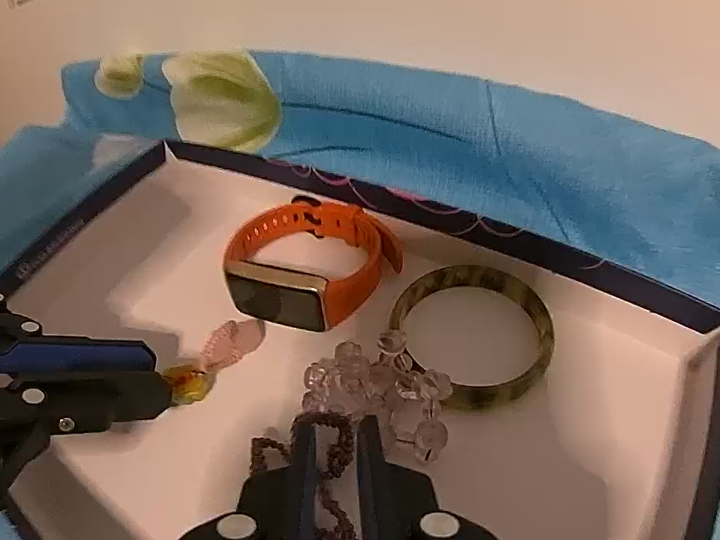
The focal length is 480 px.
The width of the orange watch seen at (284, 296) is 6.6 cm.
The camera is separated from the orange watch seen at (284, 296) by 17.5 cm.
